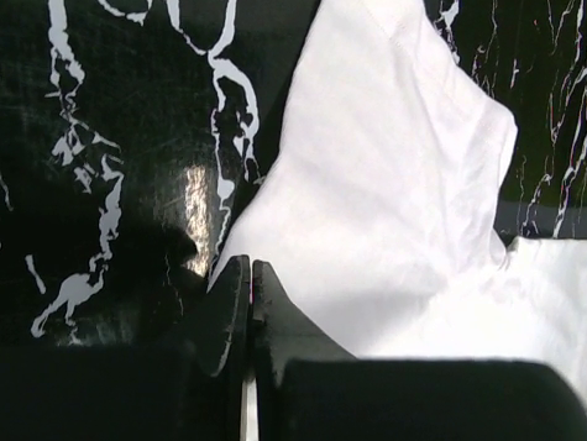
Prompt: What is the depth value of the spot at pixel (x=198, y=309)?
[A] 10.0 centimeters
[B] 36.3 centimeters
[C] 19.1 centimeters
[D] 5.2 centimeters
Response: [A]

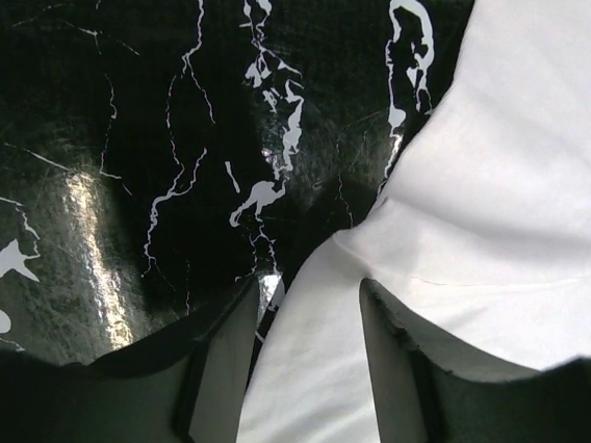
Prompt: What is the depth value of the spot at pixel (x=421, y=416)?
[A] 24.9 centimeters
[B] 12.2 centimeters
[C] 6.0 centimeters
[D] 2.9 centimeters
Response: [C]

